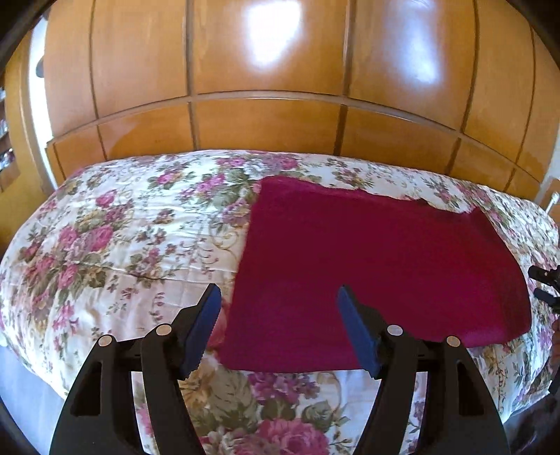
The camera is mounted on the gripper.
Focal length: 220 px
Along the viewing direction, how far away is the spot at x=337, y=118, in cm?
Depth: 47.4 cm.
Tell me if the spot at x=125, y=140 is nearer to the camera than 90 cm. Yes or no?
yes
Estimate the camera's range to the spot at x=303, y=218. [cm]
Close to 28.3 cm.
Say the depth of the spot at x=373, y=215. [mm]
Estimated at 297 mm.
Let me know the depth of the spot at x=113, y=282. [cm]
It's 20.2 cm away.
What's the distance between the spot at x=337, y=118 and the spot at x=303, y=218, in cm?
35.1 cm or so.
